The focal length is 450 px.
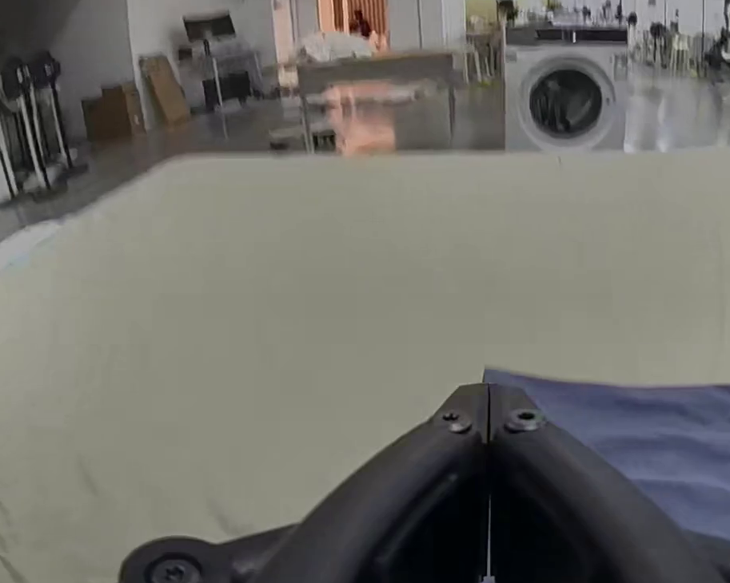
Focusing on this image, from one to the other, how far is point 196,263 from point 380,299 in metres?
0.29

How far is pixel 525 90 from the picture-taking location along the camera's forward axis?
182.1cm

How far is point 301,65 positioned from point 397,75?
467 mm

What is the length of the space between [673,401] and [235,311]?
1.482 feet

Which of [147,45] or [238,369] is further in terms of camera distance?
[147,45]

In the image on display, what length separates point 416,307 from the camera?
0.49m

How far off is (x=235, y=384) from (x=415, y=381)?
0.544 ft

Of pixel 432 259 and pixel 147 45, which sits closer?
pixel 432 259

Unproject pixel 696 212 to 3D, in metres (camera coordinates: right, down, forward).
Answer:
(0.504, -0.104, 0.556)

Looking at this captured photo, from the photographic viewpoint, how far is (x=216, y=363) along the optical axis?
1.463ft

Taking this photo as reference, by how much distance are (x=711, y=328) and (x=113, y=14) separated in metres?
6.22

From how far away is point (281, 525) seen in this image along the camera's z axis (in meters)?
0.29

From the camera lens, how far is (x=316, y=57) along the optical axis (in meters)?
1.96

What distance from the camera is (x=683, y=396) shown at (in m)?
0.30

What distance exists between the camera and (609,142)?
183.3 cm

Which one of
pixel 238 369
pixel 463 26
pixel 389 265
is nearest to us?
pixel 238 369

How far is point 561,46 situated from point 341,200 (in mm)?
1541

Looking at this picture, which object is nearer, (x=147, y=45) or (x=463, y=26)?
(x=147, y=45)

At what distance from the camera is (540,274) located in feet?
1.65

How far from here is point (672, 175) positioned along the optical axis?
2.276ft

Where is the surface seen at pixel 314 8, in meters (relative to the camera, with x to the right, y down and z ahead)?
(-1.024, -4.355, 6.236)

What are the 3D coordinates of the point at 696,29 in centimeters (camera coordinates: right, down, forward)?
(538.0, -423.6, 513.6)

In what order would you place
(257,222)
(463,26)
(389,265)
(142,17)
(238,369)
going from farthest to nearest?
(463,26) → (142,17) → (257,222) → (389,265) → (238,369)
